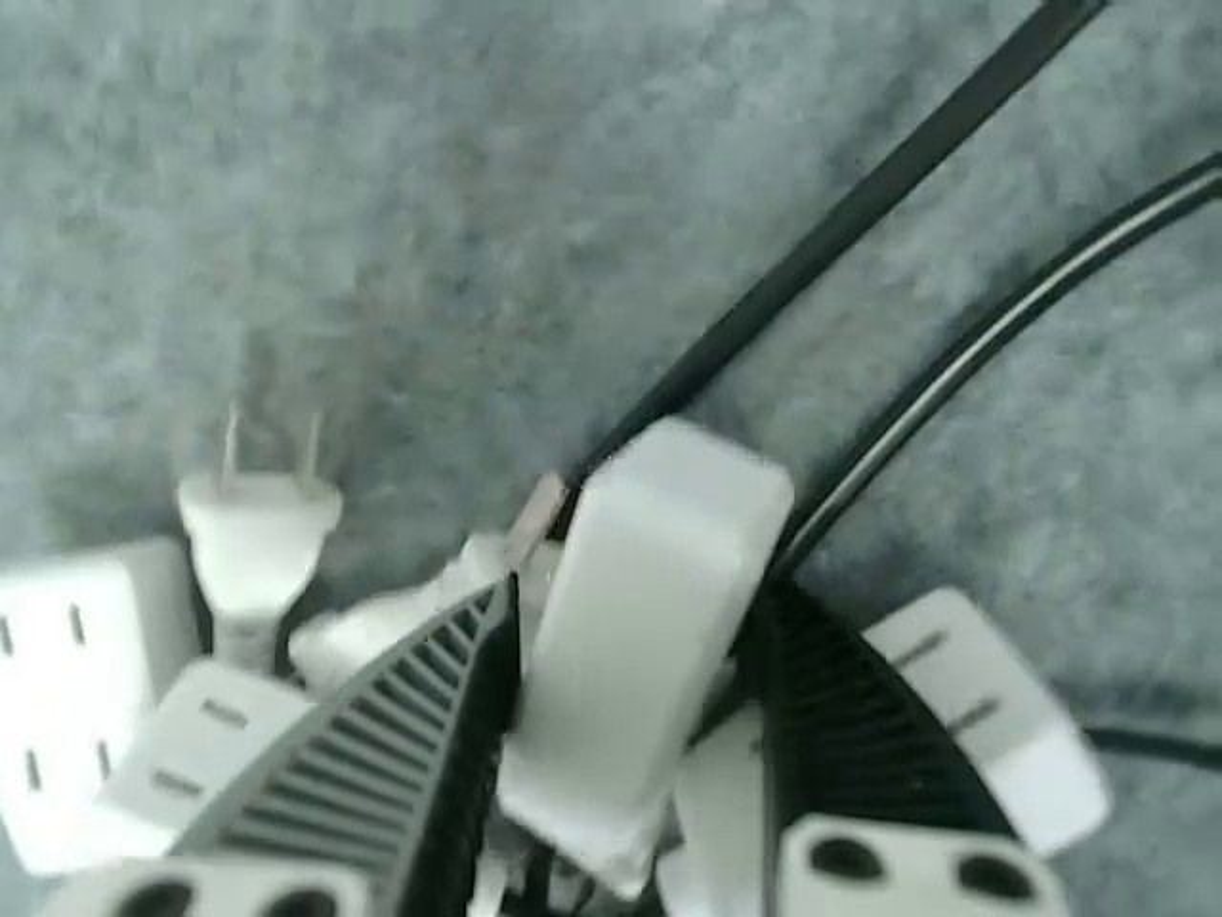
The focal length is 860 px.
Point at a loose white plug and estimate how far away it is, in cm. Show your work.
Position in the image: (258, 537)
Endpoints: (177, 497), (318, 559)
Span in the image = sqrt((318 - 177)**2 + (559 - 497)**2) = 154 px
True span ~ 2.5 cm
Distance = focal length * true span / span in the image = 860 * 2.5 / 154 = 14.0 cm
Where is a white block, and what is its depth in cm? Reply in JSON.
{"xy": [659, 526], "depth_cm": 10.4}
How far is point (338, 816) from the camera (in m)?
0.082
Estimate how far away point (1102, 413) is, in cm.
11.6
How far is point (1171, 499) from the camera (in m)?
0.116
